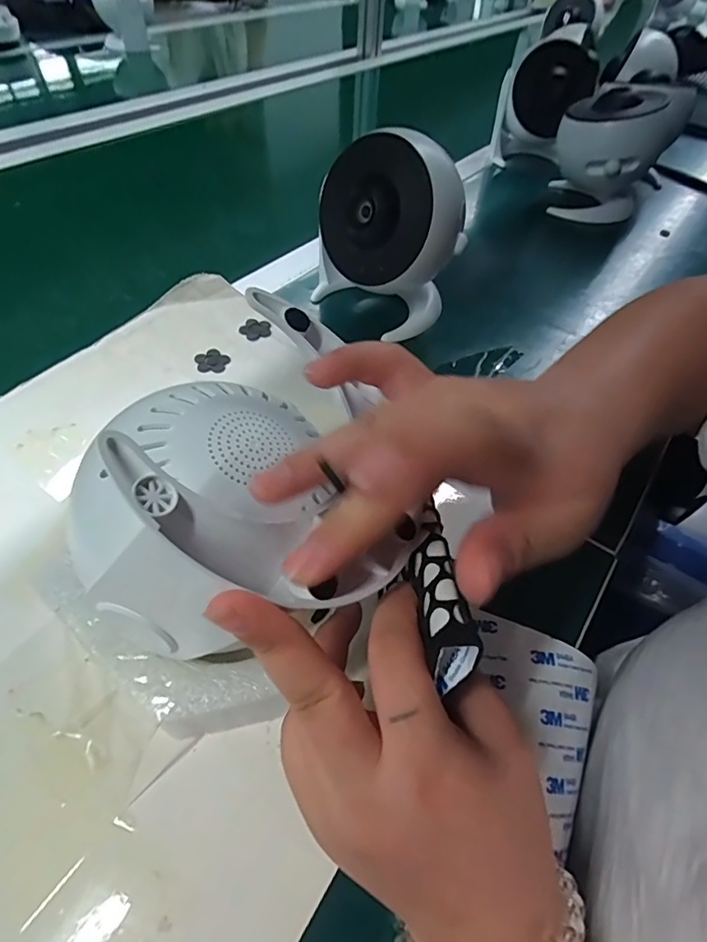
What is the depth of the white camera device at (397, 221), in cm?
41.3
